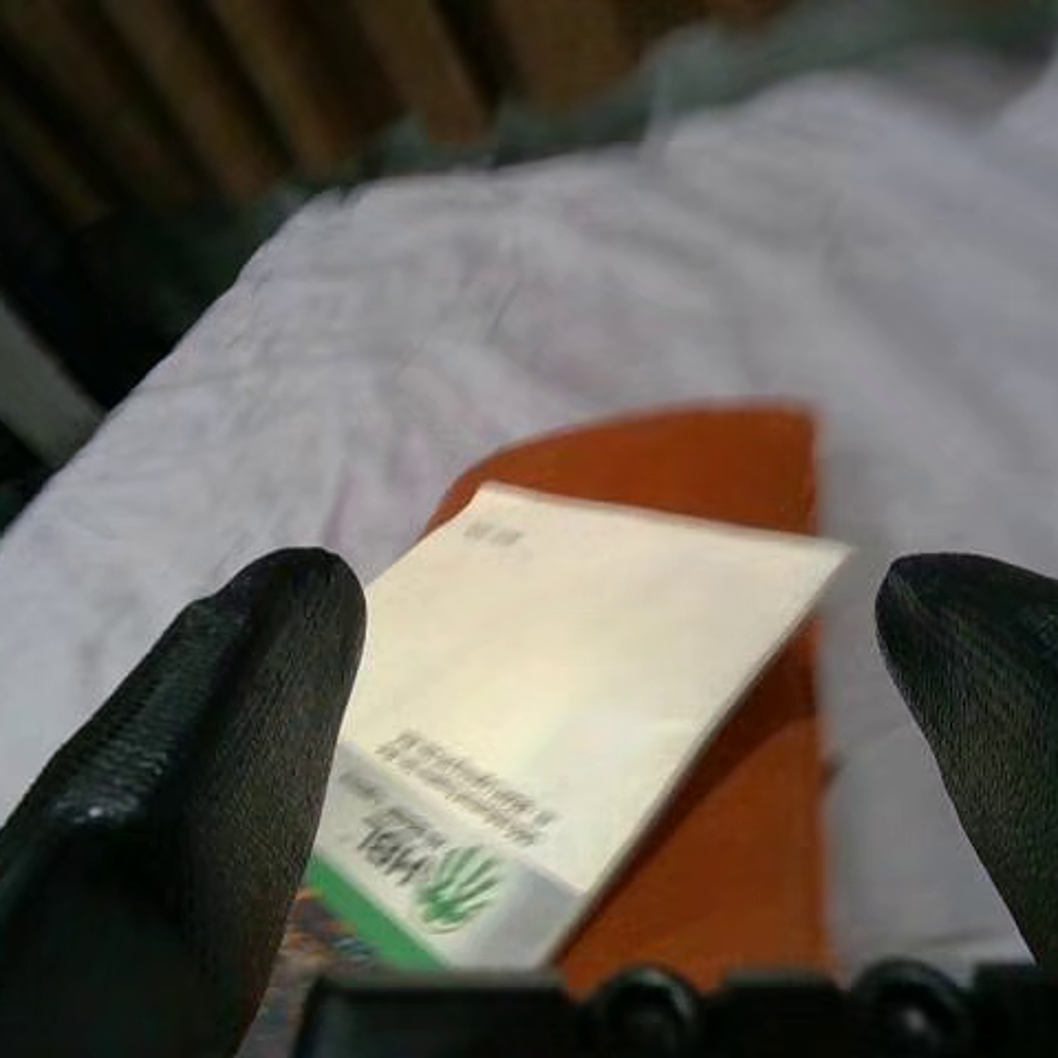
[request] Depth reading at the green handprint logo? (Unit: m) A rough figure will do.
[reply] 0.25
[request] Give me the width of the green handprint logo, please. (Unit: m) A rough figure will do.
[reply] 0.03
